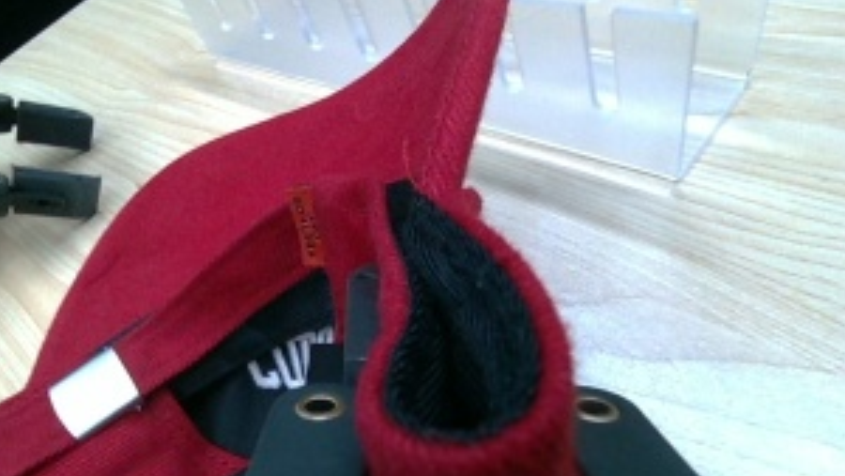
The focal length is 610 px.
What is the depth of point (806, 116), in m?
0.23
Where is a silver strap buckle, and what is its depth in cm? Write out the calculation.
Location: (97, 390)
Opposite edges: (57, 417), (125, 373)
Size in the image = √((125 - 57)² + (417 - 373)²) = 81 px
Actual size ≈ 2.9 cm
Depth = focal length · actual size / size in the image = 610 · 2.9 / 81 = 21.8 cm
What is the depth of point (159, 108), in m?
0.38
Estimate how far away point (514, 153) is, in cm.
26.2
